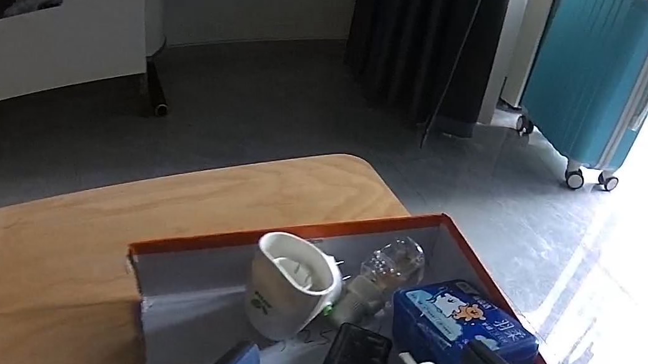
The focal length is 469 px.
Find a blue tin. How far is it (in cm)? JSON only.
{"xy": [461, 326], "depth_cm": 23.9}
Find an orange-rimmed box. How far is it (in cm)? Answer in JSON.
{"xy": [295, 235], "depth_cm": 27.9}
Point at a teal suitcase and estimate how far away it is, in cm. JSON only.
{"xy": [598, 67], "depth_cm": 103.2}
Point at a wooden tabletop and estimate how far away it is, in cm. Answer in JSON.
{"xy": [2, 280], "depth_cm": 25.6}
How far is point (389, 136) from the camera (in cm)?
121.6
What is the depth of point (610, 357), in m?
0.783
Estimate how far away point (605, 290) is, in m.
0.923
